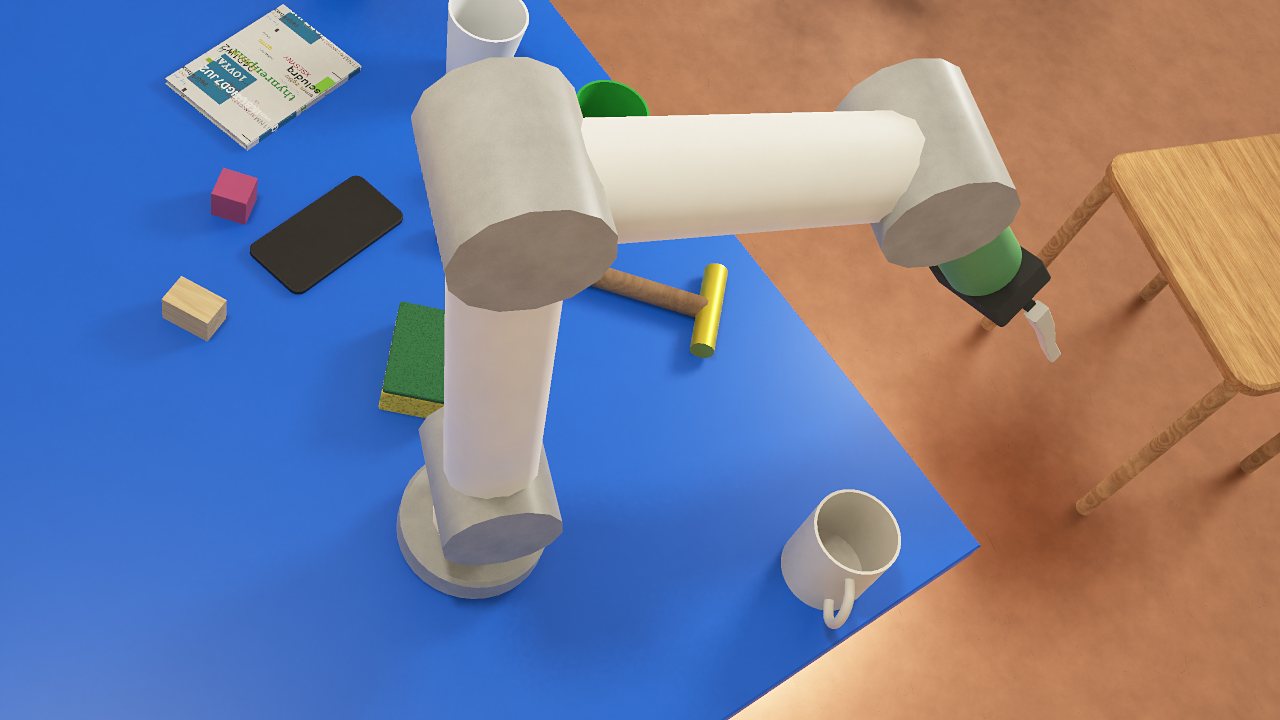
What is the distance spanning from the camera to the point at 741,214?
0.930m

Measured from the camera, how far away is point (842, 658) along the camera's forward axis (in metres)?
2.135

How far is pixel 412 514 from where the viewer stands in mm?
1285

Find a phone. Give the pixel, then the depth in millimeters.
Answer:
[326,234], 1452 millimeters

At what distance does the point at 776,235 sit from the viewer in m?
2.543

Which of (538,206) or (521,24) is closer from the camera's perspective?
(538,206)

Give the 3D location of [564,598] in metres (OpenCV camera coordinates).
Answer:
(-0.071, 0.225, 1.319)

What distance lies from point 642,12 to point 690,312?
1.392m

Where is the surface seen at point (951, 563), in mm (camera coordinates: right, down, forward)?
(324, 212, 1453)

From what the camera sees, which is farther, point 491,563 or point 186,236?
point 186,236

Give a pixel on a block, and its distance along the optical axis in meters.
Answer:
(234, 196), 1.413 meters

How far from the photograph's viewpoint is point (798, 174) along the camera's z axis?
37.03 inches

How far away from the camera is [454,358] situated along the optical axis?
100.4 centimetres

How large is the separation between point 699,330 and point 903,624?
0.901 m

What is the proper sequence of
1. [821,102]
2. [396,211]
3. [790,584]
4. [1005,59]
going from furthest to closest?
1. [1005,59]
2. [821,102]
3. [396,211]
4. [790,584]

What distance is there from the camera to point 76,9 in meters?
1.528

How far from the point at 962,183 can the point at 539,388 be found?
13.36 inches

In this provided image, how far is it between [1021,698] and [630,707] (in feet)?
3.620

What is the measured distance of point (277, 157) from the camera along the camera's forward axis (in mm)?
1496
